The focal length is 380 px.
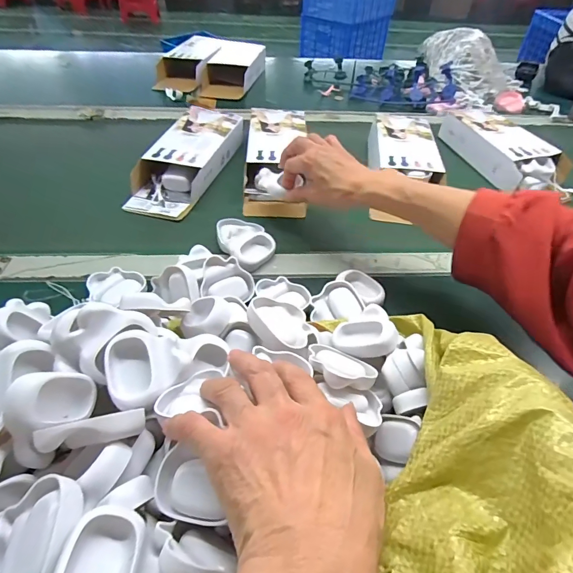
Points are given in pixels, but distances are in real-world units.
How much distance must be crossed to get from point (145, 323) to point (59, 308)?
7.09 inches

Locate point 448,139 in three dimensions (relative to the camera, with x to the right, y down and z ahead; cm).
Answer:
(30.5, -27.8, 72.2)

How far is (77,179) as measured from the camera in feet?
2.429

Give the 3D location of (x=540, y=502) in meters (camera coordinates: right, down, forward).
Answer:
(0.116, 0.099, 0.176)

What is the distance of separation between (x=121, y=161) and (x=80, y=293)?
410 mm

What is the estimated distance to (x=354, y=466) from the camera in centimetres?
20.2

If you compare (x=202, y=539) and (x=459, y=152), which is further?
(x=459, y=152)

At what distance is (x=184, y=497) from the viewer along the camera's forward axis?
228 mm

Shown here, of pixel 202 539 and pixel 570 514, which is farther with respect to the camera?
pixel 202 539

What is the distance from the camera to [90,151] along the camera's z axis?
737mm

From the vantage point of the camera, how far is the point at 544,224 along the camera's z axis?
336 millimetres

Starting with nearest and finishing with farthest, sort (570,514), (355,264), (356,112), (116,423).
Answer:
(570,514) < (116,423) < (355,264) < (356,112)

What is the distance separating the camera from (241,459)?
198mm

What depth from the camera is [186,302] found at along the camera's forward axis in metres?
0.366

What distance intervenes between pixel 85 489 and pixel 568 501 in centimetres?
24.7

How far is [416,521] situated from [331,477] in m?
0.055

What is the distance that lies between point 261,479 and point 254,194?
46.8 cm

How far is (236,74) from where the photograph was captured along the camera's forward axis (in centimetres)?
85.4

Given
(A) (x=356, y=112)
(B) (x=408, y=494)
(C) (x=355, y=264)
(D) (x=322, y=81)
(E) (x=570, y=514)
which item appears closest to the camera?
(E) (x=570, y=514)

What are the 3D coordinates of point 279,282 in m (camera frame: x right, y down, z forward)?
(-0.009, -0.004, 0.458)

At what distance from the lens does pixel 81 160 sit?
735mm

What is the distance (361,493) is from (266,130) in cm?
57.8

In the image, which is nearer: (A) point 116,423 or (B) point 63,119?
(A) point 116,423
